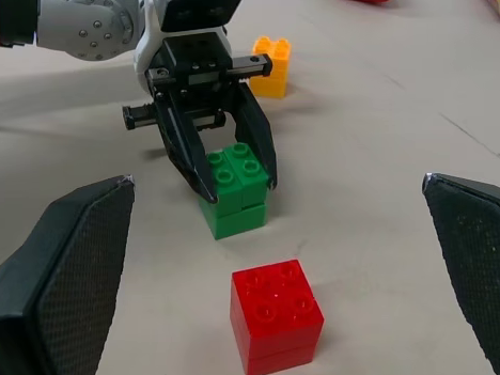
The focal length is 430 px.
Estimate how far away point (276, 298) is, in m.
0.17
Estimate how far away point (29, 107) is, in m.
0.33
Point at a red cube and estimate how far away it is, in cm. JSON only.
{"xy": [277, 318], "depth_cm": 16.0}
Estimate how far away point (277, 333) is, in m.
0.16
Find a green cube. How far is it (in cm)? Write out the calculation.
Location: (248, 169)
Edge pixels: (239, 143), (259, 203)
Apparent span = √((259 − 239)² + (203 − 143)²) = 63 px
Physical span ≈ 3.6 cm
Distance from the camera = focal length × physical span / apparent span = 430 × 3.6 / 63 = 24.6 cm
